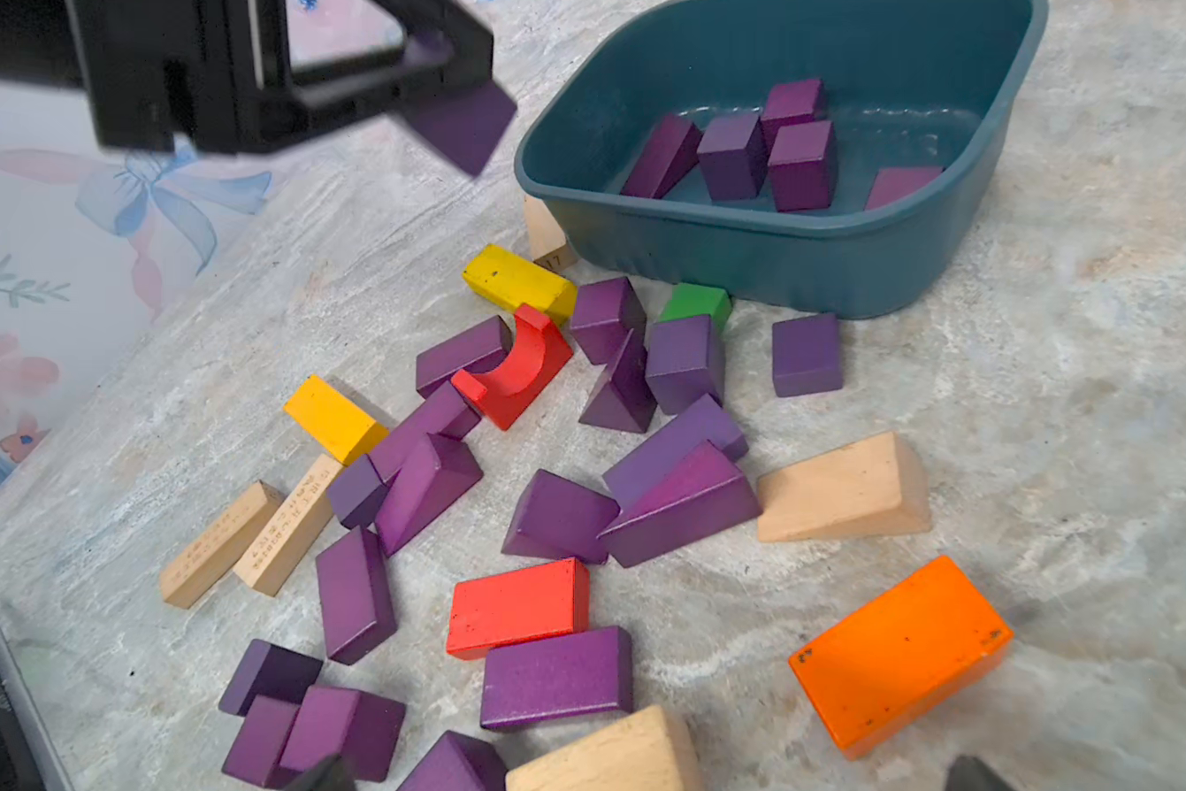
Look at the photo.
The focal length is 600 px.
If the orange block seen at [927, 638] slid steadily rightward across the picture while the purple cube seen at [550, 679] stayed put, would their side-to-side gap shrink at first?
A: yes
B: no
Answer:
B: no
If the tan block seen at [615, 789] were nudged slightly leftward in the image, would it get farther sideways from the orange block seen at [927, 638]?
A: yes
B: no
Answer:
A: yes
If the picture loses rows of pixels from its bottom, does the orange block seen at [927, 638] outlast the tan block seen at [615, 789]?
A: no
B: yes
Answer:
B: yes
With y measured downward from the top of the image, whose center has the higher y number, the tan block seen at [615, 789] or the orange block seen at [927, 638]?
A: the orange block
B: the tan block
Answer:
B: the tan block
